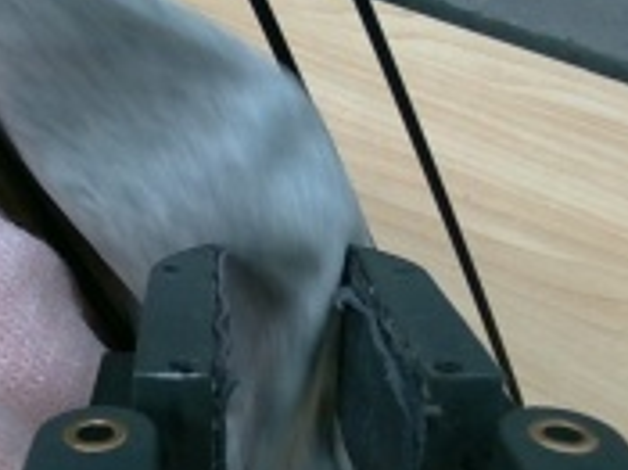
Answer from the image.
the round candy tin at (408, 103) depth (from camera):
Round candy tin not visible.
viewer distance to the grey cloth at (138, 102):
10.0 cm.
